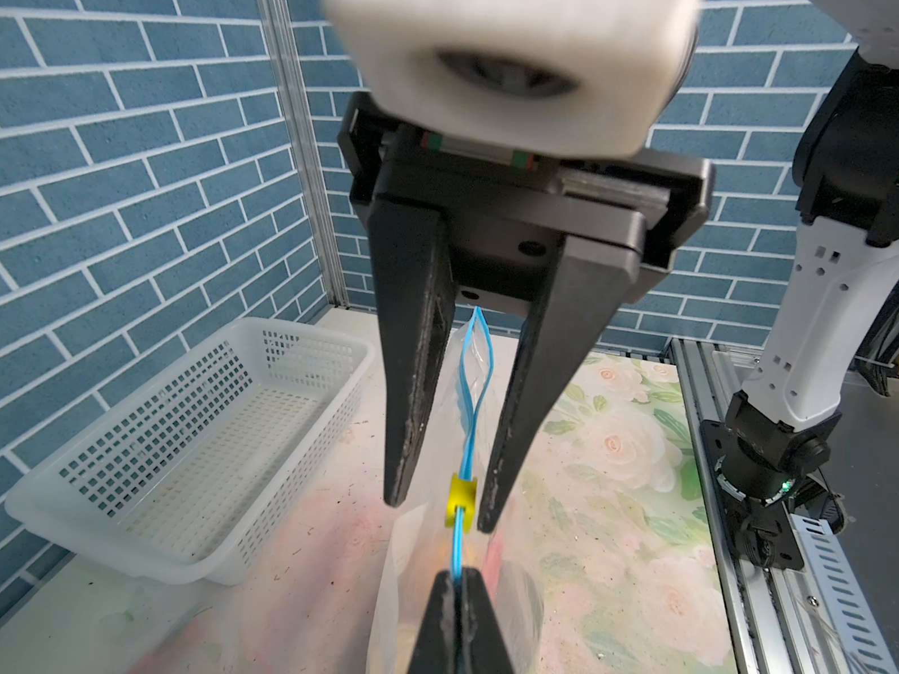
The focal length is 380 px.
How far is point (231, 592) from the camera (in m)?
0.41
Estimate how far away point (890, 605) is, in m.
0.39
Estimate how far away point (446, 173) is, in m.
0.09
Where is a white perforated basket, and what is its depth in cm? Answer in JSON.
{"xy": [191, 454], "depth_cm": 54.3}
